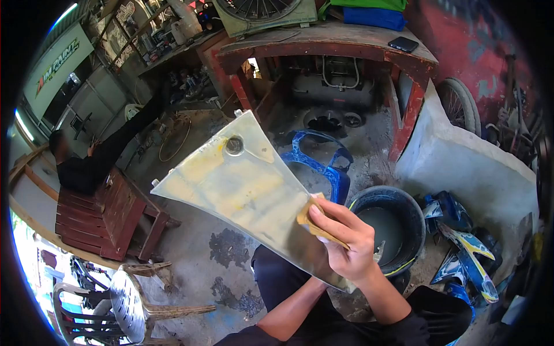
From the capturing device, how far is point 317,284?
28.8 centimetres

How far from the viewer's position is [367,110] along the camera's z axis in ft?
3.02

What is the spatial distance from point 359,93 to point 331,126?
0.28 meters

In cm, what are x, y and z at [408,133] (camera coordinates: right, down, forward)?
(54.3, -19.3, 59.4)

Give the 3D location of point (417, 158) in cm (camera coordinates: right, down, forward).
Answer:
(52.9, -7.6, 53.0)

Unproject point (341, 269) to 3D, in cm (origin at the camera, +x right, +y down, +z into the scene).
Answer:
(8.0, 11.9, 20.1)

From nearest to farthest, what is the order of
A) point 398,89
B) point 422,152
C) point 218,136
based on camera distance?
point 218,136, point 422,152, point 398,89

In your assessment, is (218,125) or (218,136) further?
(218,125)

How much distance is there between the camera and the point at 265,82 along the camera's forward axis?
1069mm

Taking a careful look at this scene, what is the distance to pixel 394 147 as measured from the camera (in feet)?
2.32

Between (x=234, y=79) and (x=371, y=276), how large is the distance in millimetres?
814

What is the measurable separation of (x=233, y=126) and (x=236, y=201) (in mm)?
65

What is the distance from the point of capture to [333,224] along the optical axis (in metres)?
0.19

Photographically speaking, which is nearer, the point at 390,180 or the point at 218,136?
the point at 218,136

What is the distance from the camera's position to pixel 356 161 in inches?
36.28

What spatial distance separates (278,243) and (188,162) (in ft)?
0.39

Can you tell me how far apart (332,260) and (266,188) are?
130 millimetres

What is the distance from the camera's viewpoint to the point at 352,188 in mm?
864

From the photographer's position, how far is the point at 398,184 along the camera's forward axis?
2.365 feet

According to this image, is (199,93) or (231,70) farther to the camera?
(199,93)

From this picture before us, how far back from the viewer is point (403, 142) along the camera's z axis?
650 mm

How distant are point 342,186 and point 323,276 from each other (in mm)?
462

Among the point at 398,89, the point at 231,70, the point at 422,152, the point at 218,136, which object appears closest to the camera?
the point at 218,136
